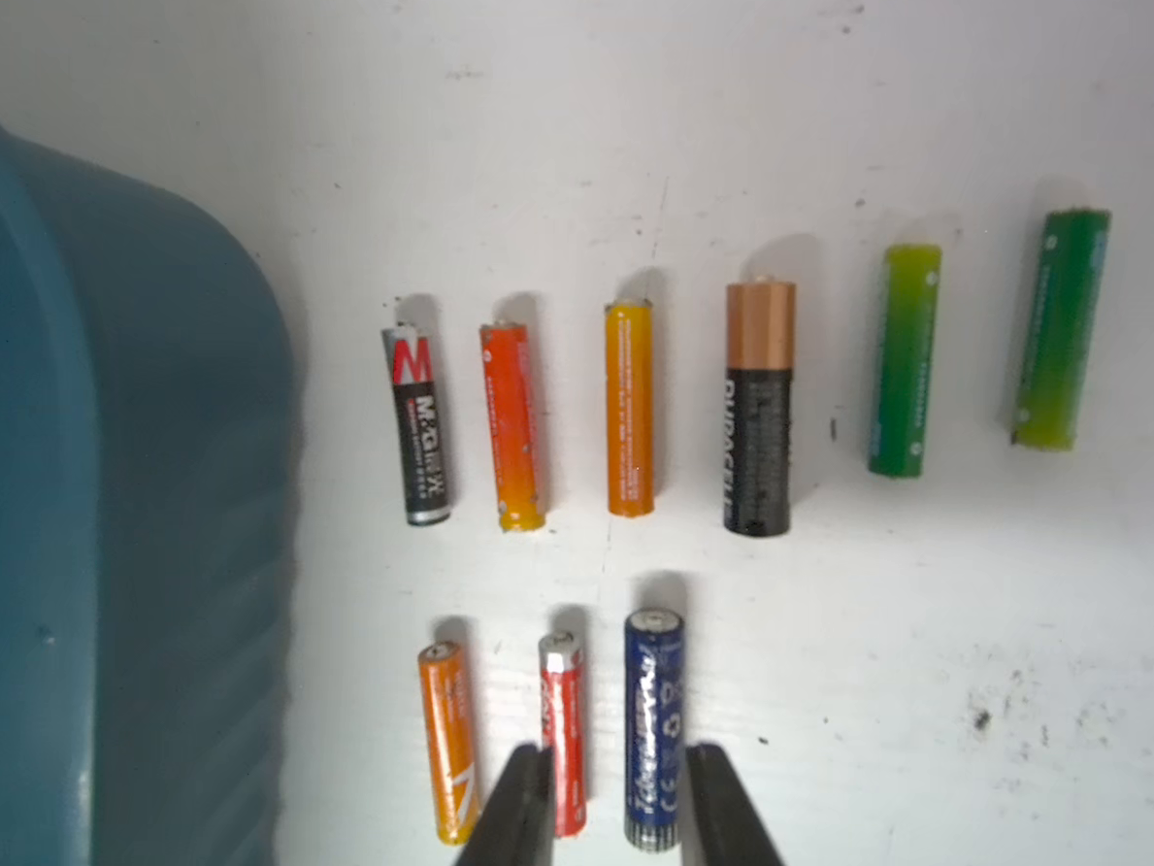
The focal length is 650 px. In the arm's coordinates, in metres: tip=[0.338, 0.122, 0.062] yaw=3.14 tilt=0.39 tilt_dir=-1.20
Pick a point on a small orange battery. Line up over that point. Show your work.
Small orange battery: pixel (506, 337)
Where the gripper would land: (634, 640)
Offset right in the image ≈ -0.027 m
Offset up in the image ≈ 0.060 m
Image right, in the arm's axes = (cos(yaw), sin(yaw)) = (cos(3.14), sin(3.14)) = (-1.000, 0.002)
Image up, in the arm's axes = (-sin(yaw), cos(yaw)) = (-0.002, -1.000)
Move = offset right × image right + offset up × image up = -0.027 × (-1.000, 0.002) + 0.060 × (-0.002, -1.000) = (0.027, -0.060) m
Goal = tip + move = (0.338, 0.122) + (0.027, -0.060) = (0.365, 0.062) m
Length of the move = √(0.027² + (-0.060)²) = 0.066 m
Lined up already (within 0.02 m)? 0.066 ≥ 0.02, so no
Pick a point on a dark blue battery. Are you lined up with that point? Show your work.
Dark blue battery: pixel (654, 628)
Where the gripper would land: (634, 640)
Offset right in the image ≈ 0.005 m
Offset up in the image ≈ 0.002 m
Image right, in the arm's axes = (cos(yaw), sin(yaw)) = (cos(3.14), sin(3.14)) = (-1.000, 0.002)
Image up, in the arm's axes = (-sin(yaw), cos(yaw)) = (-0.002, -1.000)
Move = offset right × image right + offset up × image up = 0.005 × (-1.000, 0.002) + 0.002 × (-0.002, -1.000) = (-0.005, -0.002) m
Goal = tip + move = (0.338, 0.122) + (-0.005, -0.002) = (0.333, 0.120) m
Length of the move = √((-0.005)² + (-0.002)²) = 0.005 m
Lined up (within 0.02 m)? 0.005 < 0.02, so yes
